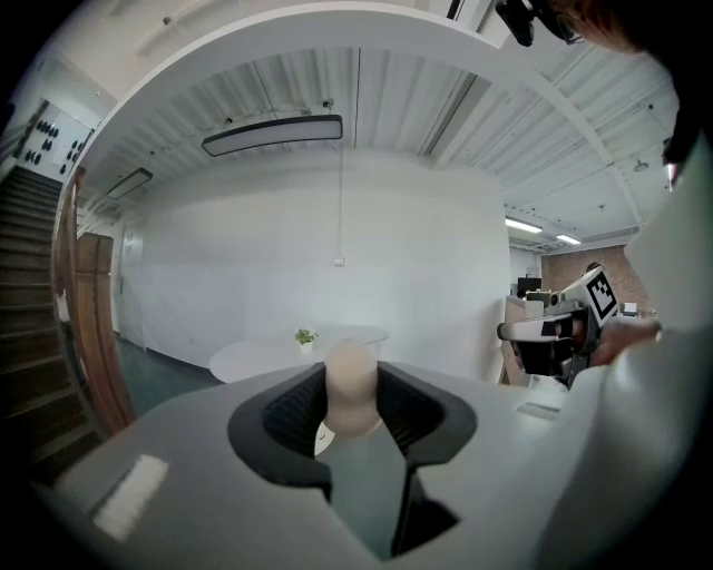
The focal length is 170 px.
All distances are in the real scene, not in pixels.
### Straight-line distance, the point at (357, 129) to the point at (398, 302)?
Roughly 1.77m

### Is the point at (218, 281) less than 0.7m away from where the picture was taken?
No

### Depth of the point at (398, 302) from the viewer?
Roughly 1.55m

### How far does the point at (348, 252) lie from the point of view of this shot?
Roughly 1.54m

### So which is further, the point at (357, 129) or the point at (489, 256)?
The point at (489, 256)

